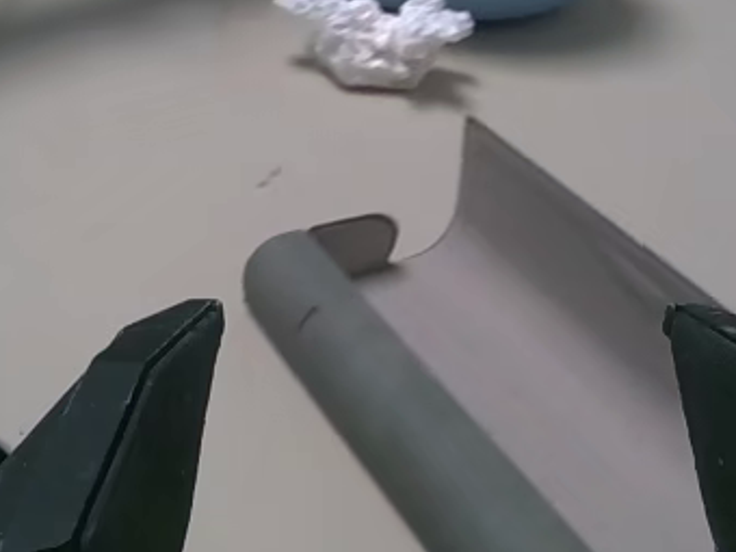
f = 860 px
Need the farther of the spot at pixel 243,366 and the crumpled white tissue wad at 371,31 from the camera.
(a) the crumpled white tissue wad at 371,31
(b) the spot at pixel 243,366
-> a
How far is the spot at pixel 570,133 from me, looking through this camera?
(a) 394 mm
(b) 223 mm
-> a
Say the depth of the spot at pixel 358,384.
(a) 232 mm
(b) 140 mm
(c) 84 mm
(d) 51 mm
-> a
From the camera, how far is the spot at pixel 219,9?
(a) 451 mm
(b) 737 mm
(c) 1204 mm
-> a
